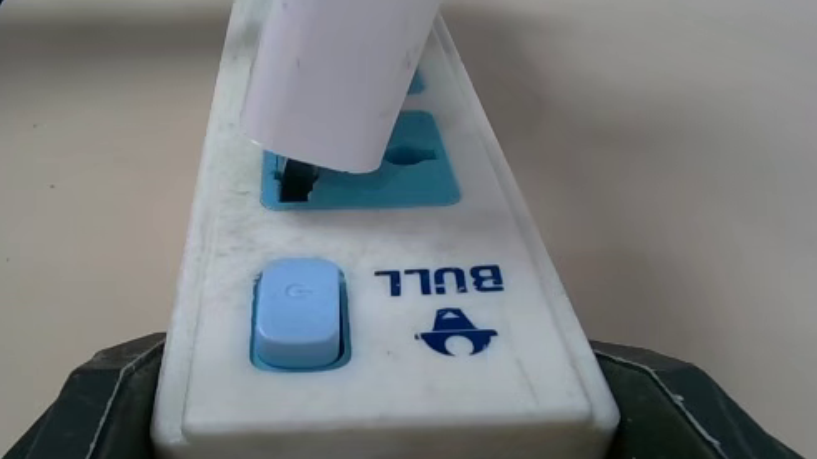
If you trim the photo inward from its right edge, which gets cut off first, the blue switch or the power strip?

the power strip

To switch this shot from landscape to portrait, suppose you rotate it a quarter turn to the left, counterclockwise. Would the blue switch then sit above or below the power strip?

below

